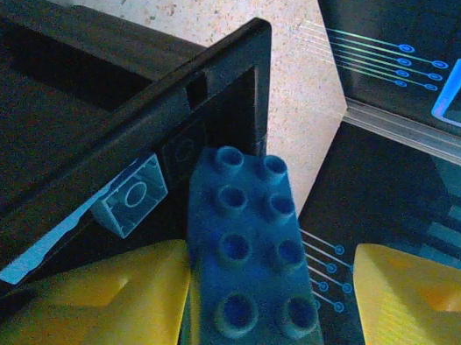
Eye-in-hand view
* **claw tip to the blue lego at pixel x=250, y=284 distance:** 1.3 cm
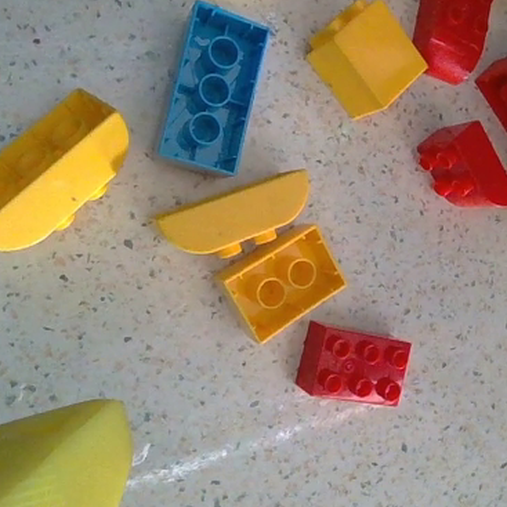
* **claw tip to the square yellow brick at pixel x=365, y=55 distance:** 18.0 cm
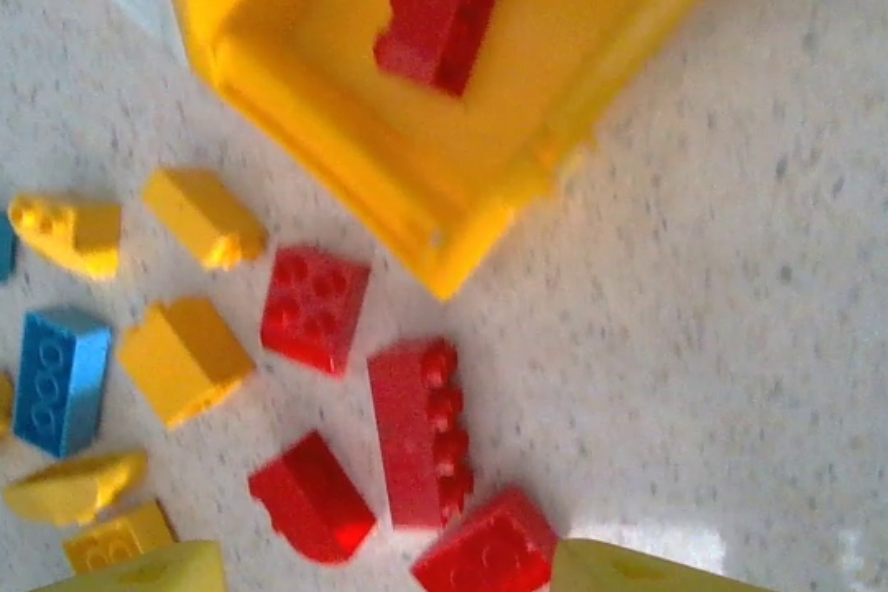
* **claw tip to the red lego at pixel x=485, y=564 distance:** 14.9 cm
